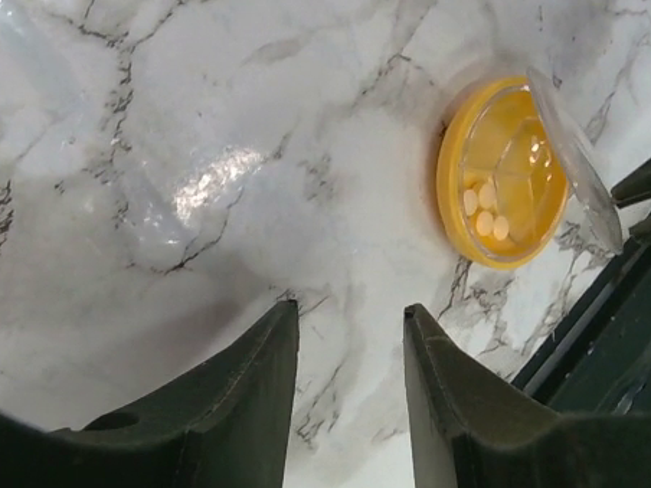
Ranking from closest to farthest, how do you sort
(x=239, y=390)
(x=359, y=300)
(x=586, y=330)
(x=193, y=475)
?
(x=193, y=475) < (x=239, y=390) < (x=359, y=300) < (x=586, y=330)

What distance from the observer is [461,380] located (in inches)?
3.50

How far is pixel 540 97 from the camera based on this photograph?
21.1 cm

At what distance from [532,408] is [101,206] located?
118 millimetres

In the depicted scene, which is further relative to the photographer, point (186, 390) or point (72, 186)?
point (72, 186)

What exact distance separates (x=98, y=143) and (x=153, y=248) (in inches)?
1.22

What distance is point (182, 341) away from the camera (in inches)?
6.62

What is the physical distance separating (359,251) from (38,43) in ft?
0.366

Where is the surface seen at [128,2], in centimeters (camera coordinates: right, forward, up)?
(-4.9, 14.5, 6.0)

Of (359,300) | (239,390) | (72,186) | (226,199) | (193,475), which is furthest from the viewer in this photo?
(359,300)

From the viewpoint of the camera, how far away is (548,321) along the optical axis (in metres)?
0.271

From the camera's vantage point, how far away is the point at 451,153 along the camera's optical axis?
0.644 feet

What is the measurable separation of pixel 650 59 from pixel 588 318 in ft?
0.466

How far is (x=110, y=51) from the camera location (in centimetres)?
14.4

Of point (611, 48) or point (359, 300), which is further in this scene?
point (611, 48)

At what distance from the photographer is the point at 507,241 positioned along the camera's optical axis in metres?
0.225

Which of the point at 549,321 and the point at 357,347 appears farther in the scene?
the point at 549,321

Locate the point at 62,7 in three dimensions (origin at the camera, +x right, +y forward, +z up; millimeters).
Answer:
(-62, 137, 56)

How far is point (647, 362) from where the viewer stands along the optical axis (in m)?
0.337

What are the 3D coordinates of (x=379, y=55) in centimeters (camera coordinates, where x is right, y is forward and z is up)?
(1.8, 18.8, 6.3)

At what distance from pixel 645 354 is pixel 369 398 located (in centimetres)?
22.1

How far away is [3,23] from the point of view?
0.432 feet

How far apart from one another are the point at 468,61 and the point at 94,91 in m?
0.134
